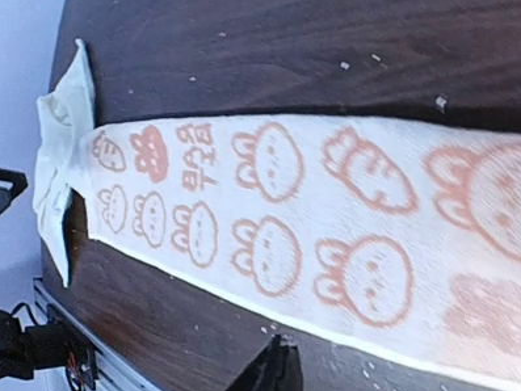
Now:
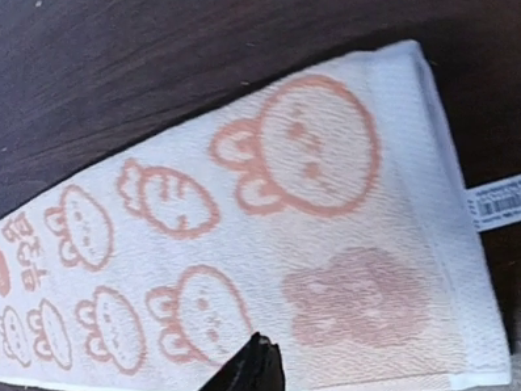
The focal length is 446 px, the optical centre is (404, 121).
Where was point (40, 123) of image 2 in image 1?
[281, 12]
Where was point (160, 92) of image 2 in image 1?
out of view
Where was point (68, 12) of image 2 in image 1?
out of view
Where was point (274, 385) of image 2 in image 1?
on the gripper
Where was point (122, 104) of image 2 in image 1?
[404, 2]
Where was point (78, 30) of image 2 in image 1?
out of view
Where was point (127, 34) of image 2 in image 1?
out of view
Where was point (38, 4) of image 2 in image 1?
out of view
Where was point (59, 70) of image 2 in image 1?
out of view
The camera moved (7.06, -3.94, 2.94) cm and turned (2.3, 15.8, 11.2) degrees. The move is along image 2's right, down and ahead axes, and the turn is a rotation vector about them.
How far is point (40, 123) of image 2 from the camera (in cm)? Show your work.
Match in image 1: (281, 12)
Lens distortion: too large to triangulate
Depth ≈ 22.6 cm
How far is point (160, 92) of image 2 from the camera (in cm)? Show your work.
Match in image 1: out of view, so can't triangulate
Depth ≈ 19.3 cm
